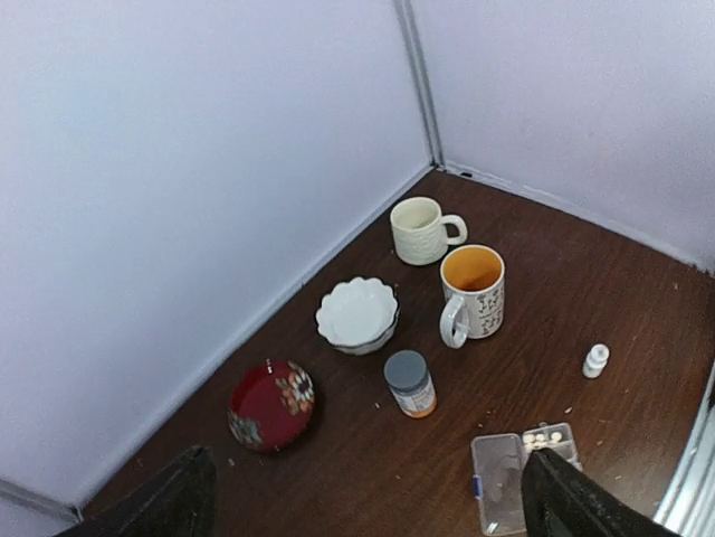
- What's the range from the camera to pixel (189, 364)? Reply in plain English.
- It's roughly 644 mm from the lens.
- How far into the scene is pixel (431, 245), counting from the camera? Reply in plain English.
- It's roughly 652 mm from the lens.
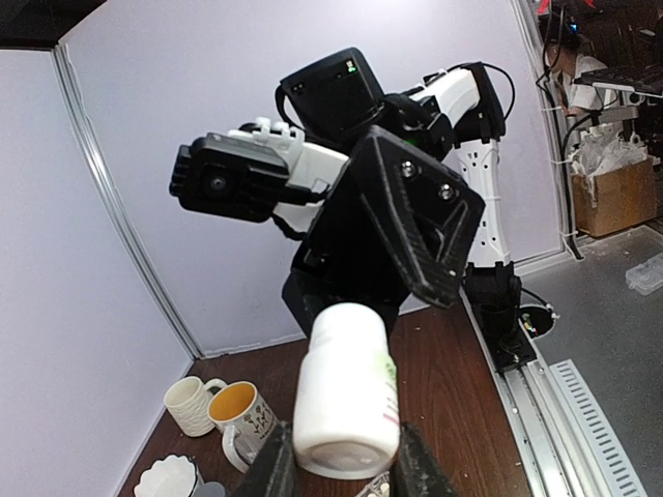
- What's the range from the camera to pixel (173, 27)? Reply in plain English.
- It's roughly 591 mm from the lens.
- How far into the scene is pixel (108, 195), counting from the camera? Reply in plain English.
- It's roughly 742 mm from the lens.
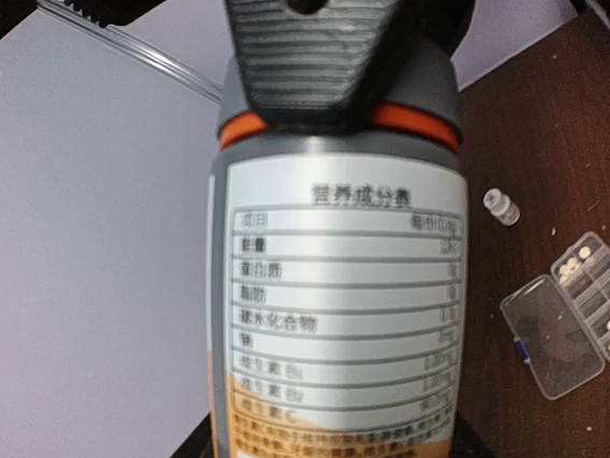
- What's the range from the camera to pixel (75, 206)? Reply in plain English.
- It's roughly 606 mm from the lens.
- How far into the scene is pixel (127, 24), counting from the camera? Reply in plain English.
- It's roughly 119 mm from the lens.
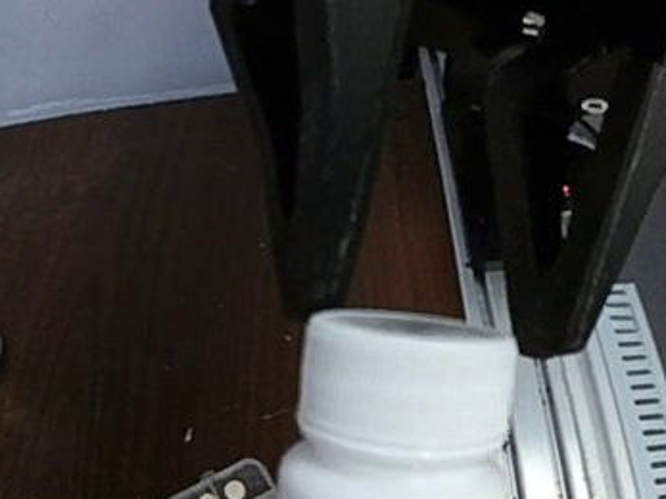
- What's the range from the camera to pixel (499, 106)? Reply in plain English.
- It's roughly 148 mm from the lens.
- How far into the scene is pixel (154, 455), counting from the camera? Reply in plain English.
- It's roughly 383 mm from the lens.
